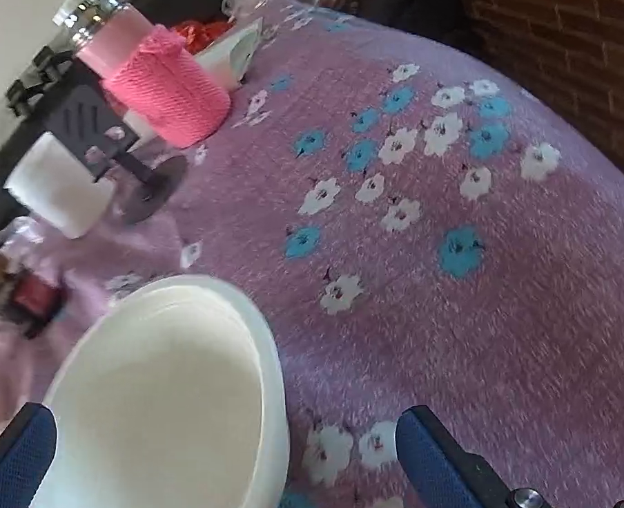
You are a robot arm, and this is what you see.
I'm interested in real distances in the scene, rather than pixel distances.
Could you work out the distance between the spot at pixel (308, 416) and the spot at pixel (159, 153)?
0.366 metres.
Could you check if the spot at pixel (159, 153) is closer to the camera than 0.2 metres?
No.
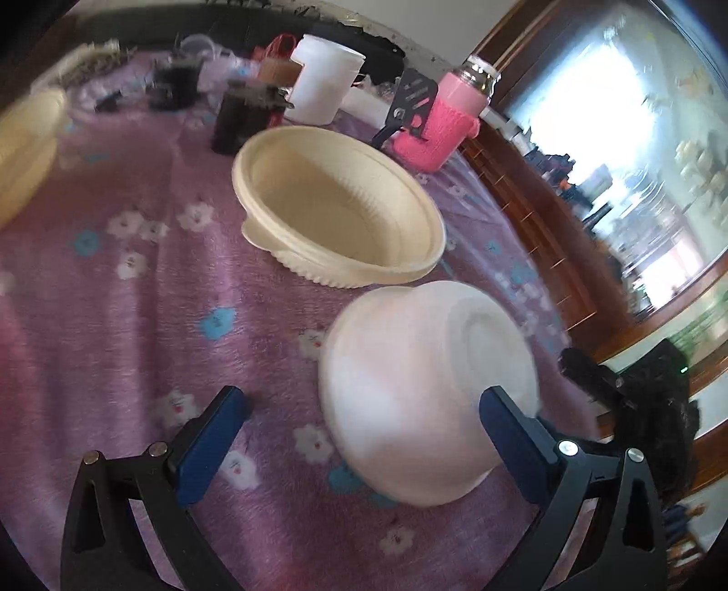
Could you work out the distance between the spot at pixel (469, 356) and the spot at pixel (395, 251)?
0.106 metres.
Could you check if the spot at pixel (227, 223) is closer to the camera than 0.3 metres?
Yes.
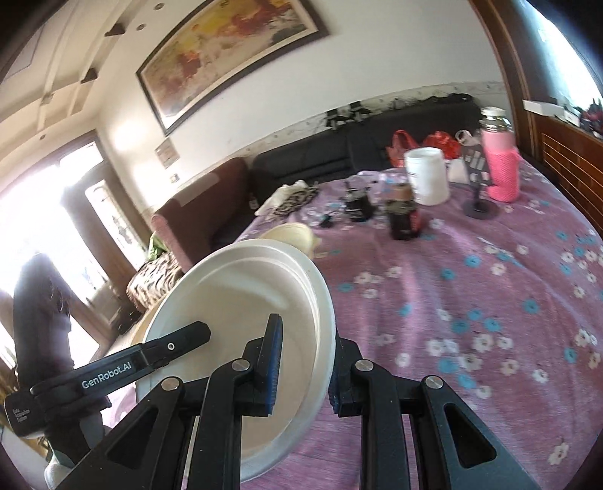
Could you work out the distance between the spot at pixel (181, 250) and the spot at pixel (254, 305)?
1.399 metres.
Could you check if the spot at pixel (227, 81) is closer to the camera than 0.6 metres?
No.
